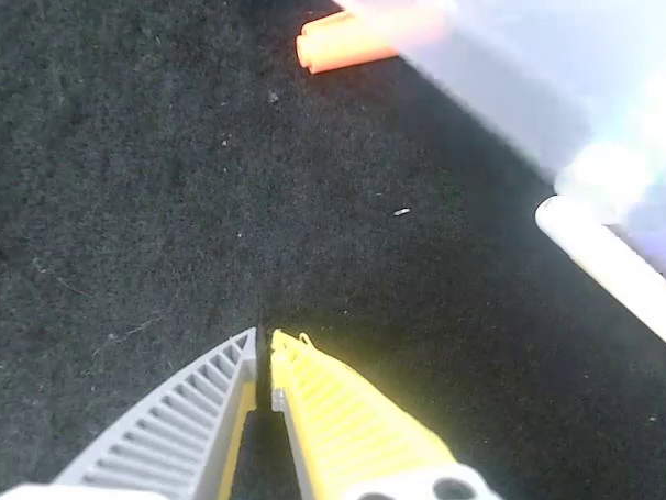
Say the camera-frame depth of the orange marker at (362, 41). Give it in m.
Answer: Roughly 0.15 meters
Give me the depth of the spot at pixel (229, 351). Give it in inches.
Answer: Roughly 5 inches
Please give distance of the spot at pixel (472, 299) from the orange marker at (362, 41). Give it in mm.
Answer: Roughly 81 millimeters
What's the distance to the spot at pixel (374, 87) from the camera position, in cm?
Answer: Roughly 15 centimeters
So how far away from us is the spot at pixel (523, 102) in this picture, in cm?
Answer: Roughly 15 centimeters
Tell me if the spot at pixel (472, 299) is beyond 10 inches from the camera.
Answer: Nope
